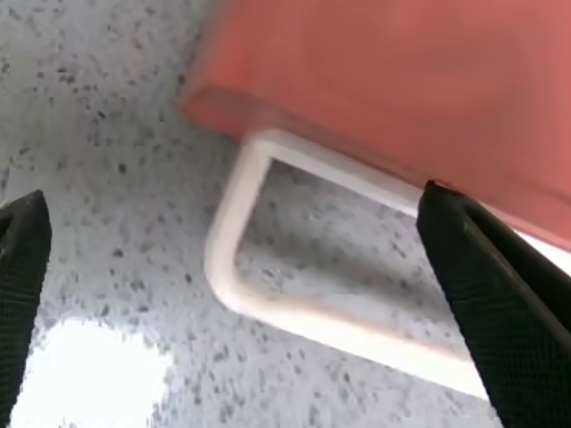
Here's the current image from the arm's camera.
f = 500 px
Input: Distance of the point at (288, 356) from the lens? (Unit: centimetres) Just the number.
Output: 20.5
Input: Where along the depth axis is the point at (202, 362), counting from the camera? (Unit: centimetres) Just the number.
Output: 19.2
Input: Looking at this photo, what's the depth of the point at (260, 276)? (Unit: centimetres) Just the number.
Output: 19.7
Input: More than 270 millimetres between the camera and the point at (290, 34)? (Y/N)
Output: N
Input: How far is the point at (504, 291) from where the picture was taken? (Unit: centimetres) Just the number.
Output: 9.9
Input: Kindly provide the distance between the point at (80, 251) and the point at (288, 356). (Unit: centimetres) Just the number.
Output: 9.3
